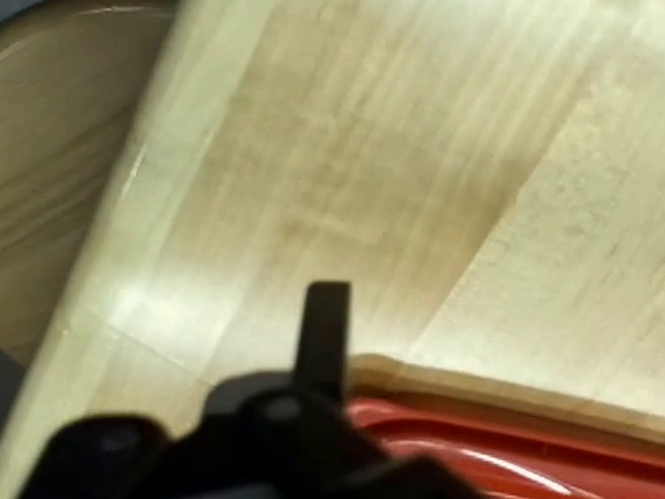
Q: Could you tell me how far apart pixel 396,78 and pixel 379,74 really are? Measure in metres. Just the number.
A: 0.004
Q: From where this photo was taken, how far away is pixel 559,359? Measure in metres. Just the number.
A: 0.279
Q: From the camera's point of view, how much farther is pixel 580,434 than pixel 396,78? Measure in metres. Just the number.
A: 0.056
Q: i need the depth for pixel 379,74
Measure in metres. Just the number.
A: 0.235
